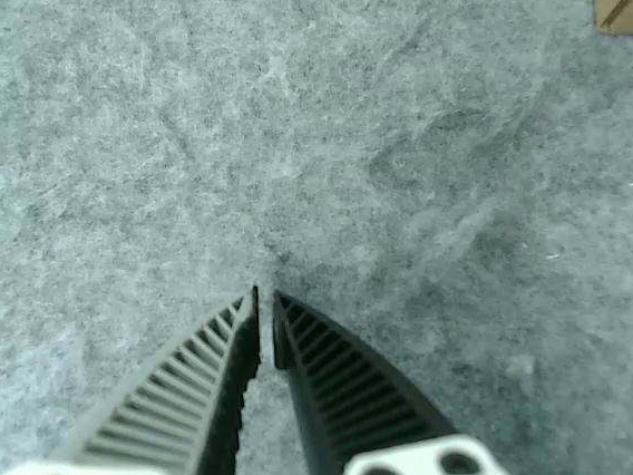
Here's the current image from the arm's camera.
Point (x=227, y=289) lies at roughly 15.4 cm from the camera.
Point (x=35, y=18) lies at roughly 17.5 cm from the camera.
Point (x=230, y=35) lies at roughly 16.9 cm from the camera.
